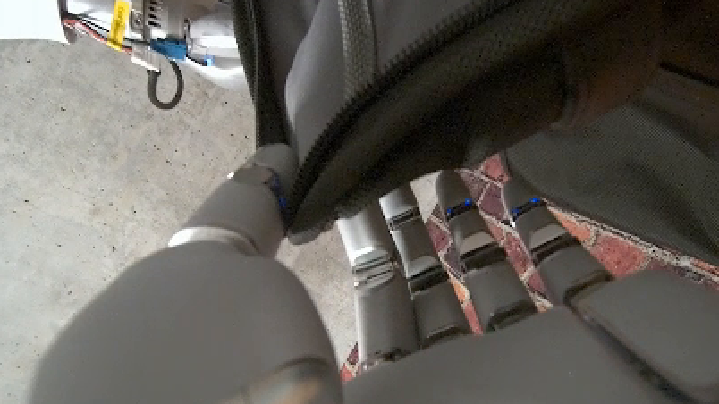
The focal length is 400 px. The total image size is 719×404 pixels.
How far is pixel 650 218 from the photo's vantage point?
0.264 m

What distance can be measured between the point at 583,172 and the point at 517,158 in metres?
0.057

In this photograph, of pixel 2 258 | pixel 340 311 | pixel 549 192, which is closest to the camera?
pixel 549 192

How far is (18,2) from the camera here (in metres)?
0.330

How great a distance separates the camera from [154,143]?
0.875 meters

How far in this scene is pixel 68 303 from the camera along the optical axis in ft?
2.992

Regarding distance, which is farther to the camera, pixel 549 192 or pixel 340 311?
pixel 340 311

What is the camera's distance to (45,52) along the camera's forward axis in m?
0.788

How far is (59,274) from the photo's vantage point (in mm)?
891

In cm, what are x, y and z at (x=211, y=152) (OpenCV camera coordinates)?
(-31.4, -9.3, 91.2)

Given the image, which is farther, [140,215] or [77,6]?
[140,215]

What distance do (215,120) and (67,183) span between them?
30.2 cm

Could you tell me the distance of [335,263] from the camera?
1.057 meters

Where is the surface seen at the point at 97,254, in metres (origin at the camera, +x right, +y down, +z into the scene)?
(-0.554, 0.109, 0.902)

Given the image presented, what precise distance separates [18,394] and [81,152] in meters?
0.541

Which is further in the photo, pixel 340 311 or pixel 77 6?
pixel 340 311

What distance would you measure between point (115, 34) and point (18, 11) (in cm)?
6.2

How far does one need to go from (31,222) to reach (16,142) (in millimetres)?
146

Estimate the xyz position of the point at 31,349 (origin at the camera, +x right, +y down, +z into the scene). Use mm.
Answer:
(-713, 302, 918)

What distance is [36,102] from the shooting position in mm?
803

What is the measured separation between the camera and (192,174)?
0.913 meters

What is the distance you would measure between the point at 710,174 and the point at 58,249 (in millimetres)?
1059

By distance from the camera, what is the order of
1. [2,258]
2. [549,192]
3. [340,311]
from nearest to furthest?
[549,192] < [2,258] < [340,311]
